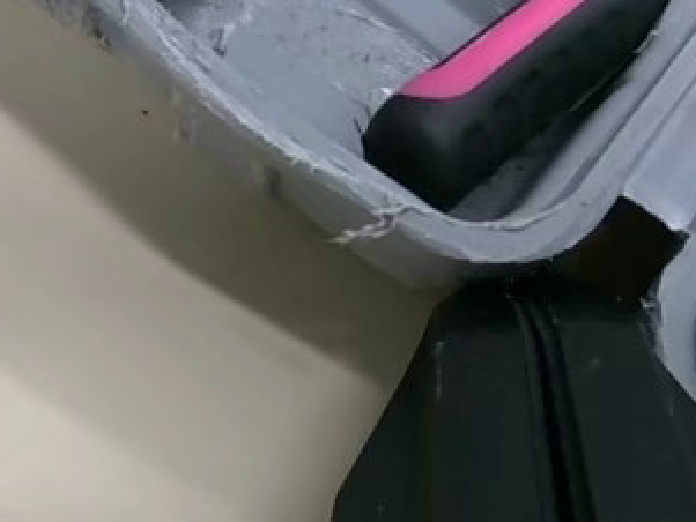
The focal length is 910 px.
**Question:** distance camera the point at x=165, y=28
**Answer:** Around 7.9 centimeters.

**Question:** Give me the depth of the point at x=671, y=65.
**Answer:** The depth is 8.3 centimeters.

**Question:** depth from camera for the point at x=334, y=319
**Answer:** Close to 9.1 centimeters.

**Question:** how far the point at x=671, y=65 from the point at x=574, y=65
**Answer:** Around 0.9 centimeters, point to point.

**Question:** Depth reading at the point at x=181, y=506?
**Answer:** It's about 8.5 centimeters away.

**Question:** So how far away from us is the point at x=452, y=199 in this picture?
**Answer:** It's about 8.1 centimeters away.

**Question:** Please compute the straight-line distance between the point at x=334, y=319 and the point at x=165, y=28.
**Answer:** That's roughly 3.2 centimeters.

